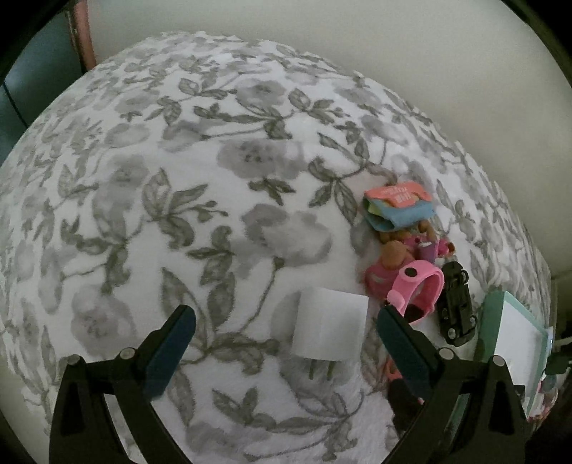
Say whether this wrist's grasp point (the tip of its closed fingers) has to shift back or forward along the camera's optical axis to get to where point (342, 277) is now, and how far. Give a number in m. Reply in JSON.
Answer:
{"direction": "forward", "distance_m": 0.028}

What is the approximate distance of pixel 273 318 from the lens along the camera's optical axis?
141 millimetres

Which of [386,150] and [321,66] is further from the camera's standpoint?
[321,66]

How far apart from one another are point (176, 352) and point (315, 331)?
0.08 m

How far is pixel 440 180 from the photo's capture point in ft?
0.71

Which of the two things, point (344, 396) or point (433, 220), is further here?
point (433, 220)

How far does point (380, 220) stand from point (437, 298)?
0.08 meters

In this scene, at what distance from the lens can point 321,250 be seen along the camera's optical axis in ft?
0.53

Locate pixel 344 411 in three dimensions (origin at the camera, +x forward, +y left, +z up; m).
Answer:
(0.124, -0.044, -0.123)

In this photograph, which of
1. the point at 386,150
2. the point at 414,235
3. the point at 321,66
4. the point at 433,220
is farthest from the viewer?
the point at 321,66

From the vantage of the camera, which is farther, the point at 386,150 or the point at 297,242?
the point at 386,150

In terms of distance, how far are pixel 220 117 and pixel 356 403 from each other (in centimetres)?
29.0

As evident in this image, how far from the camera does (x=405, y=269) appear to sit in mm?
121

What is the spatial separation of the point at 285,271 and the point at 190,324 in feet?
0.25

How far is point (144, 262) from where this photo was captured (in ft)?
0.45

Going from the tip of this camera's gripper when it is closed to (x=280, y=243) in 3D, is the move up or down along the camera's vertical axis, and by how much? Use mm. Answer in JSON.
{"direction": "up", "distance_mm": 36}

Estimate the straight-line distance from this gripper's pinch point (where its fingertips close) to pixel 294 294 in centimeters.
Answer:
2.0

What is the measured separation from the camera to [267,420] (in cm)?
11.6

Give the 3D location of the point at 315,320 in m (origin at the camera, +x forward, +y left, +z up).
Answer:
(0.124, -0.018, -0.045)

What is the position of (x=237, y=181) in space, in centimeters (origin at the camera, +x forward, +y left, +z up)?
(17.1, 3.8, 5.2)

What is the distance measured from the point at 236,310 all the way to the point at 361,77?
39.2 centimetres

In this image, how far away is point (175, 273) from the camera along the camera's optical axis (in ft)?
0.46

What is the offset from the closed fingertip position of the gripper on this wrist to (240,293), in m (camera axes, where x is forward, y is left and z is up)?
(0.013, 0.030, 0.002)

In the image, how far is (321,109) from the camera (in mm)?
222

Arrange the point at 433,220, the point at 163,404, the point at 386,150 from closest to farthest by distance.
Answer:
the point at 163,404, the point at 433,220, the point at 386,150

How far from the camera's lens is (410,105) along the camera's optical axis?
0.27m

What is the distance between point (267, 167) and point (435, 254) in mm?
154
